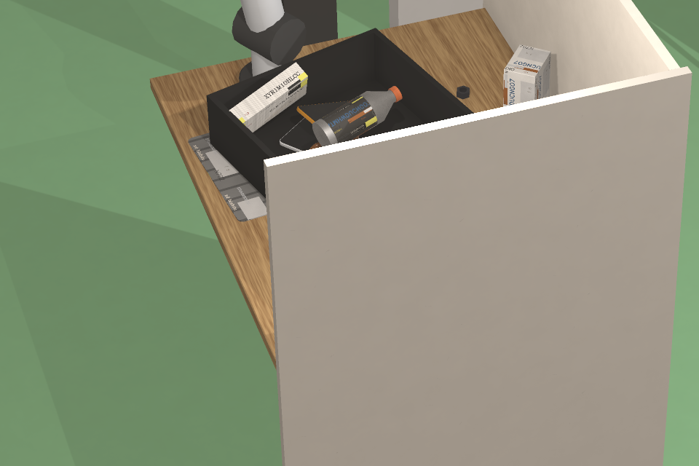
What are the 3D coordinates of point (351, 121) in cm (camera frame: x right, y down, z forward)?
(0.4, -21.6, 490.2)

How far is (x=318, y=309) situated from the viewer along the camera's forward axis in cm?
447.3

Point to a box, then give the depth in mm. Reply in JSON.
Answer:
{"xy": [271, 97], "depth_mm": 4989}

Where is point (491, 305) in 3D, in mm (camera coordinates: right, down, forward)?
(257, 131, 4602)

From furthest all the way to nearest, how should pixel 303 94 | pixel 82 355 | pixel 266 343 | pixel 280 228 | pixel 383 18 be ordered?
pixel 383 18 → pixel 82 355 → pixel 303 94 → pixel 266 343 → pixel 280 228

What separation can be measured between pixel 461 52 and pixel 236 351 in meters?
1.035

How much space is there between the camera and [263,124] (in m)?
5.063

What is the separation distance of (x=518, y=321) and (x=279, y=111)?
28.95 inches

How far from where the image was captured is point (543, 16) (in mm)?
5061

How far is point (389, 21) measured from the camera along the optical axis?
271.52 inches

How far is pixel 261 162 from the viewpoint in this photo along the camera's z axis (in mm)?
4902

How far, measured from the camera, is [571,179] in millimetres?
4472

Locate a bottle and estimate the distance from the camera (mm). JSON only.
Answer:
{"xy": [355, 116], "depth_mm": 4905}

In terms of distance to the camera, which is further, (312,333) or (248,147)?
(248,147)

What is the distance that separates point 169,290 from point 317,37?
821 millimetres

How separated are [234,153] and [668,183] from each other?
3.011ft

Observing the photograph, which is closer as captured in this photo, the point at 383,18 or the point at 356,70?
the point at 356,70

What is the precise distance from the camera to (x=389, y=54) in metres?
5.140

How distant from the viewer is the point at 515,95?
4.988 metres
